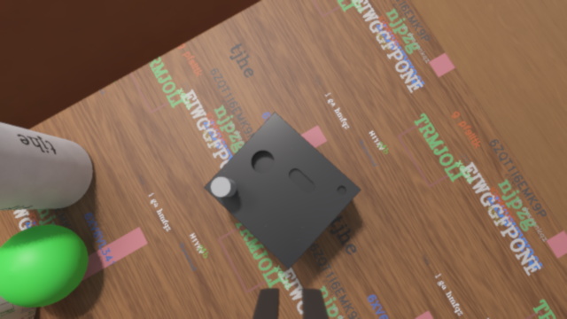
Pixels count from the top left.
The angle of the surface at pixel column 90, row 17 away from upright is 0 degrees.
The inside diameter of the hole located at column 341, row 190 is 0.7 cm.
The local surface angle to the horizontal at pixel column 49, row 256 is 48 degrees.
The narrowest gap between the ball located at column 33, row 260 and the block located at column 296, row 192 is 12.4 cm.
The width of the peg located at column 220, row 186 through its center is 1.4 cm.
